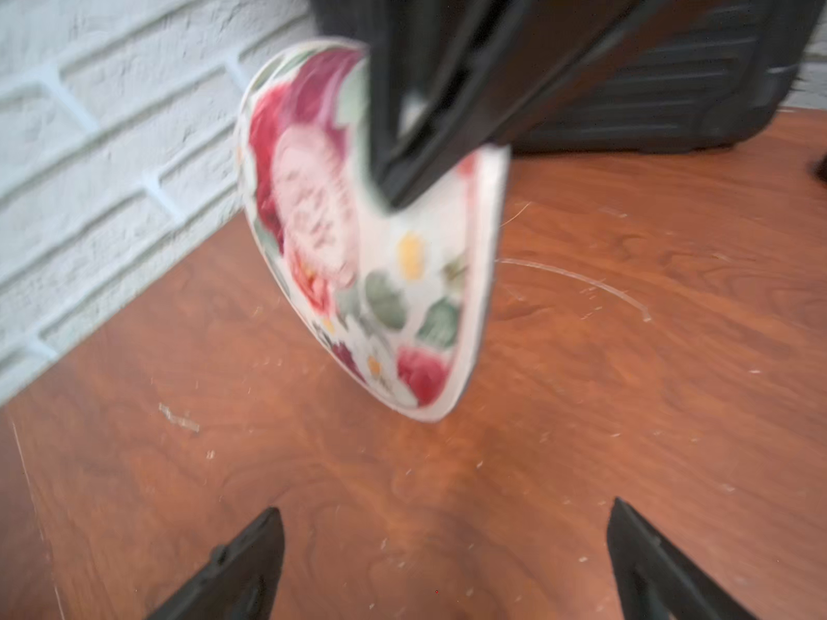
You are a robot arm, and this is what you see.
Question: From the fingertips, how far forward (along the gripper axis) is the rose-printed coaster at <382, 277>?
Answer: Approx. 42 mm.

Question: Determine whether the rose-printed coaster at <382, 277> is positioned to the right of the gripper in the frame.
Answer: No

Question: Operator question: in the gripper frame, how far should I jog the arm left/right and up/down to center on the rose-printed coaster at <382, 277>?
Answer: Left: 22 mm; up: 48 mm.

